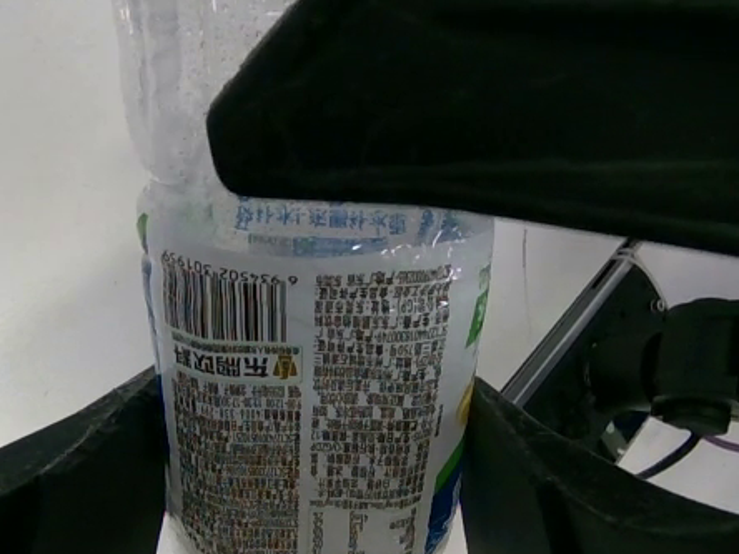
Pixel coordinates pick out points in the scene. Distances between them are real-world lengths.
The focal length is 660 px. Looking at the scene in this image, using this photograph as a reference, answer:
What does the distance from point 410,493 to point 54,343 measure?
28.8cm

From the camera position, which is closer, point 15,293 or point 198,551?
point 198,551

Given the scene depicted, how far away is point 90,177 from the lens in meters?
0.366

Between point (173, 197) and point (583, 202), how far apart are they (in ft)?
0.206

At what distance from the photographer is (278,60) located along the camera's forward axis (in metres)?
0.076

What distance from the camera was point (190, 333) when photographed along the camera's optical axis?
10.6 cm

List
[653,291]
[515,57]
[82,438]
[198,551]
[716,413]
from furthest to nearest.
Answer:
1. [653,291]
2. [716,413]
3. [198,551]
4. [82,438]
5. [515,57]

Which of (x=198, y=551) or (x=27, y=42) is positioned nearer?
(x=198, y=551)

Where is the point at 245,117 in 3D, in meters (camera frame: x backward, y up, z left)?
(-0.079, 0.019, 0.015)

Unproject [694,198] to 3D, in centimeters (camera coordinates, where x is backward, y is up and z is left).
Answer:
(-6.8, 0.8, -3.3)

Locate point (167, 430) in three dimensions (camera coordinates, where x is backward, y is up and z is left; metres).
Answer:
(-0.122, -0.029, 0.039)

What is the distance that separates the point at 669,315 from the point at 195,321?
1.429 ft

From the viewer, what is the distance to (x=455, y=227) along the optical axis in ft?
0.340

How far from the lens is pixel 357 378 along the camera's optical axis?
10.8 cm

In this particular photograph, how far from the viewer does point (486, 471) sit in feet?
0.368

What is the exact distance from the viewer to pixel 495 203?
0.248 ft

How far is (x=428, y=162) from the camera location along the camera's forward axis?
7.7 centimetres

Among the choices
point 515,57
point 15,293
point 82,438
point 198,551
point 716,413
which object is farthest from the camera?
point 716,413

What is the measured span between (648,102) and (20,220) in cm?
35.0

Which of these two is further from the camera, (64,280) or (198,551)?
(64,280)

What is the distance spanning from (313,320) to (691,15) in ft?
0.208

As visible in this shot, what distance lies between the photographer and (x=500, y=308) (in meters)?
0.510

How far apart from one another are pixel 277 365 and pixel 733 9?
0.076 m
